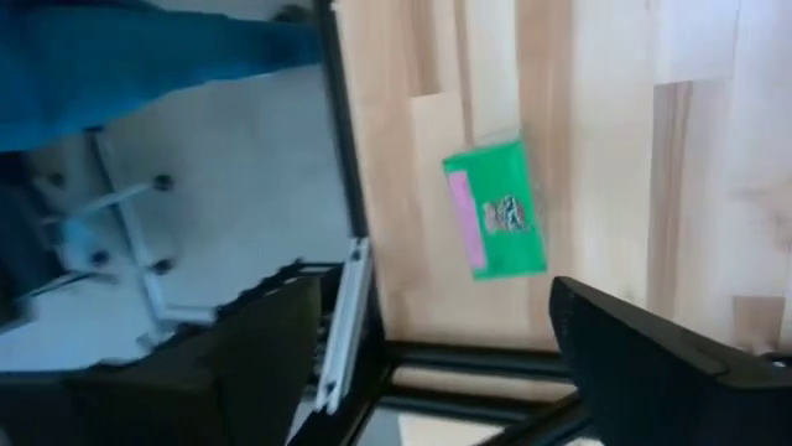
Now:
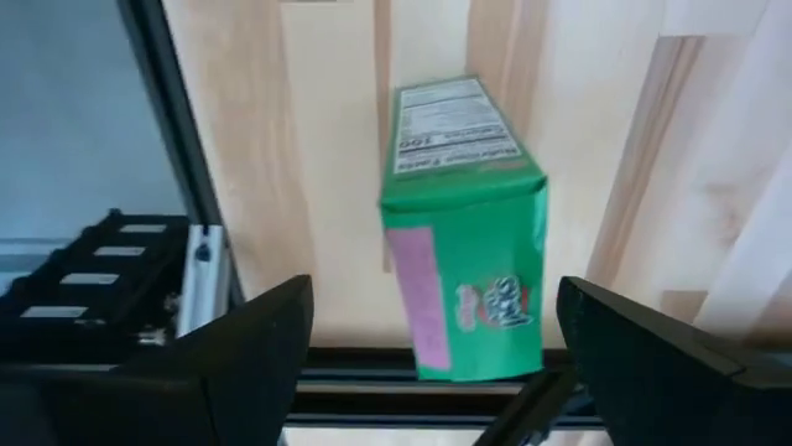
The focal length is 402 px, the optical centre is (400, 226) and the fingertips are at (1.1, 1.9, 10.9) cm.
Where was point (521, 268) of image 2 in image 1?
[513, 190]
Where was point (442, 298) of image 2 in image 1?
[475, 213]
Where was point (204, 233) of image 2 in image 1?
[358, 243]
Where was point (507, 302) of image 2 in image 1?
[511, 212]
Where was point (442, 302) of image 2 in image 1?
[476, 216]
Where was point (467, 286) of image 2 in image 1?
[487, 203]
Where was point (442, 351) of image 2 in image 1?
[480, 252]
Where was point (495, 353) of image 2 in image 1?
[511, 251]
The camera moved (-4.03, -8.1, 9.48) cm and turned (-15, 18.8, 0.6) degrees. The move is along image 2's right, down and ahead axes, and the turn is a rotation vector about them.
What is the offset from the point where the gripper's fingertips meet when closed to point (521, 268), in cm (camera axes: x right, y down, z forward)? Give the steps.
In image 1: (513, 190)
Lens distortion: small
Corrected for the turn = (513, 190) rotated by (15, -18.8, -0.6) degrees = (379, 81)
Parallax in y = 81 - 268 = -187 px
Pixels from centre = 81 - 226 = -145 px
Depth = (focal length × move down - pixels from centre × move ahead) / parallax = (402 × (-8.1) - (-145) × 9.48) / (-187) = (-3256.2 - (-1374.6)) / (-187) = -1881.6 / (-187) = 10.1 cm
Right of the camera = (x - centre x) × depth / focal length = (521 - 400) × 10.1 / 402 = 3.0 cm
Down from the camera = (y - centre y) × depth / focal length = (268 - 226) × 10.1 / 402 = 1.1 cm
Offset = (right, down, depth) - fingertips = (3.0, 1.1, 10.1) - (1.1, 1.9, 10.9) = (1.9, -0.8, -0.8) cm
If I closed now, would that point be between the fingertips? maybe
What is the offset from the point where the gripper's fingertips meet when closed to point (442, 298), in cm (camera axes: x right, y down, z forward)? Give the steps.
In image 1: (475, 213)
Lens distortion: small
Corrected for the turn = (475, 213) rotated by (15, -18.8, -0.6) degrees = (341, 104)
Parallax in y = 104 - 298 = -194 px
Pixels from centre = 104 - 226 = -122 px
Depth = (focal length × move down - pixels from centre × move ahead) / parallax = (402 × (-8.1) - (-122) × 9.48) / (-194) = (-3256.2 - (-1156.56)) / (-194) = -2099.64 / (-194) = 10.8 cm
Right of the camera = (x - centre x) × depth / focal length = (442 - 400) × 10.8 / 402 = 1.1 cm
Down from the camera = (y - centre y) × depth / focal length = (298 - 226) × 10.8 / 402 = 1.9 cm
Offset = (right, down, depth) - fingertips = (1.1, 1.9, 10.8) - (1.1, 1.9, 10.9) = (0.0, 0.0, -0.1) cm
If I closed now, would that point be between the fingertips? yes
